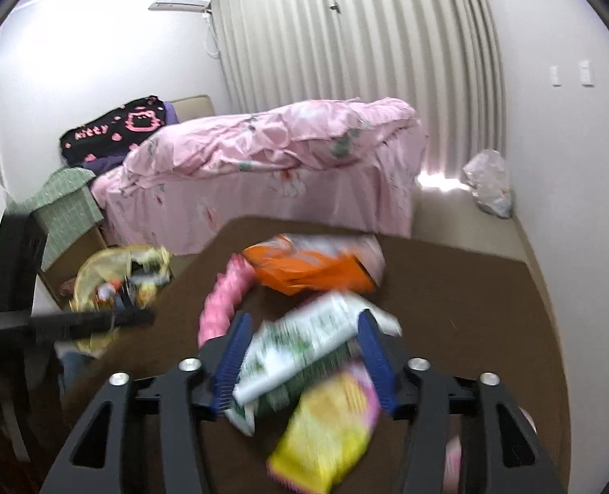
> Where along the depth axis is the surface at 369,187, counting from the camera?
482 mm
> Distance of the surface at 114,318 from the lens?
146 mm
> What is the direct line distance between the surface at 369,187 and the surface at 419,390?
458 mm
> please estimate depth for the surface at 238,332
105 mm
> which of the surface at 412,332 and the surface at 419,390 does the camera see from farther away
the surface at 412,332
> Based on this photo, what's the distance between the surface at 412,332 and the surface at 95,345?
438 mm
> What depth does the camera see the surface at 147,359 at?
219 mm
